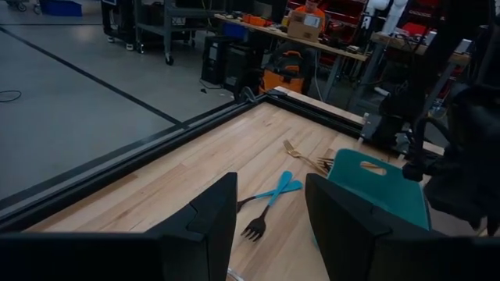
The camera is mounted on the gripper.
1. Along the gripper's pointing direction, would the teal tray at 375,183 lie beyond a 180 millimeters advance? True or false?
true
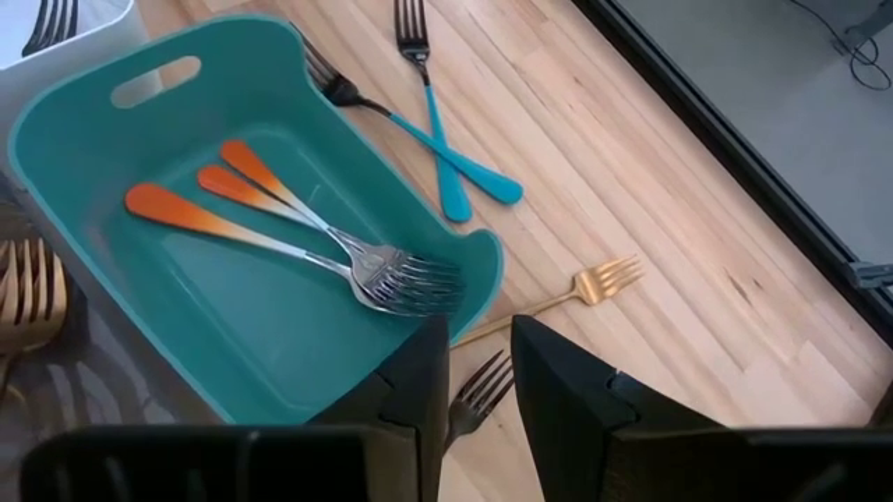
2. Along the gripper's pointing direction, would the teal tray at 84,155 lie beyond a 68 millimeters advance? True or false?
true
